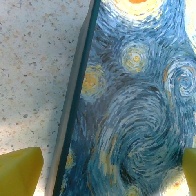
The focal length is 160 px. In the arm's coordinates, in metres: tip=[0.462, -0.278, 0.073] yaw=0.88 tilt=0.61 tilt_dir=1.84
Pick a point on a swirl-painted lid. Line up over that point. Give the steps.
Swirl-painted lid: pixel (142, 94)
Going straight down, the gripper lands at: (111, 156)
Offset right in the picture ≈ 0.011 m
Offset up in the picture ≈ 0.036 m
Picture right, in the arm's axes = (cos(yaw), sin(yaw)) = (cos(0.88), sin(0.88)) = (0.637, 0.771)
Picture up, in the arm's axes = (-sin(yaw), cos(yaw)) = (-0.771, 0.637)
Move = offset right * picture right + offset up * picture up = 0.011 * (0.637, 0.771) + 0.036 * (-0.771, 0.637) = (-0.021, 0.031) m
New position = tip + move = (0.462, -0.278) + (-0.021, 0.031) = (0.441, -0.247) m
Distance to move = sqrt((-0.021)^2 + 0.031^2) = 0.037 m
Already lined up (within 0.02 m)? 0.037 >= 0.02, so no
